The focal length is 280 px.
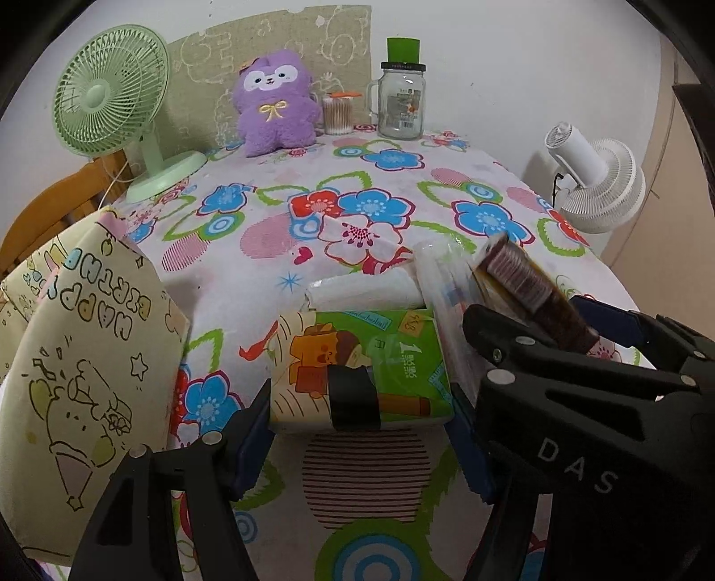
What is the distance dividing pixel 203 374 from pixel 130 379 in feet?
0.17

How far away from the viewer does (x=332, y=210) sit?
9.29 inches

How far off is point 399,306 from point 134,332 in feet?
0.46

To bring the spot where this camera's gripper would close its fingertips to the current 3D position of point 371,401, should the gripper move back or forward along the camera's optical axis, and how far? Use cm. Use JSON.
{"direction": "back", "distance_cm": 3.5}

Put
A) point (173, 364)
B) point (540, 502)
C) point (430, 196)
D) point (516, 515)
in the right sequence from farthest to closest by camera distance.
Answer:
point (430, 196) → point (173, 364) → point (540, 502) → point (516, 515)

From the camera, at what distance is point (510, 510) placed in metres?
0.05

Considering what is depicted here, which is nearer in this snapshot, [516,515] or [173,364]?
[516,515]

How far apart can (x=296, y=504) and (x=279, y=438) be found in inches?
1.29

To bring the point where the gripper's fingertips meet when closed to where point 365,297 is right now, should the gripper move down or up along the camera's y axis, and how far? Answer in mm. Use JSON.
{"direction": "up", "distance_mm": 43}

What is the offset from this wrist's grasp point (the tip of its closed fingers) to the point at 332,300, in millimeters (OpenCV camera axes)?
(-15, -42, 24)

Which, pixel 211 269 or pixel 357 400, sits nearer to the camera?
pixel 357 400

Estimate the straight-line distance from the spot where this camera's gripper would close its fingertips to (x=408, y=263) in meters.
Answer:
0.09

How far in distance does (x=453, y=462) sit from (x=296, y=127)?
450 mm

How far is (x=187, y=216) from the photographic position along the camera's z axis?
25.4 cm

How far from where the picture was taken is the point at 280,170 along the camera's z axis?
1.021 ft

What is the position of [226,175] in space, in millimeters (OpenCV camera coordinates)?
(-190, -194, 322)

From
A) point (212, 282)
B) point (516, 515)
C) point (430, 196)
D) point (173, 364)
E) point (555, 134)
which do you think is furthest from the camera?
point (555, 134)

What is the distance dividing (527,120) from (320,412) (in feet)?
2.55

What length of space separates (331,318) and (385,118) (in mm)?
407

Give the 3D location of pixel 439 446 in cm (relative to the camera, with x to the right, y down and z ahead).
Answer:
(3.6, 6.2, 11.2)

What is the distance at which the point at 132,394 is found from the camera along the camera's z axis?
8.7 cm

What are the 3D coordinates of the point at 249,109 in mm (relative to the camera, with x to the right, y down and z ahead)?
(-175, -320, 320)

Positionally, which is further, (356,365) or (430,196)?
(430,196)

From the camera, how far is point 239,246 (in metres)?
0.21

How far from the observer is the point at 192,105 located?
353 millimetres

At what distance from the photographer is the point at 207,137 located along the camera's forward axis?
0.42m

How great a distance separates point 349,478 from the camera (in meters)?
0.10
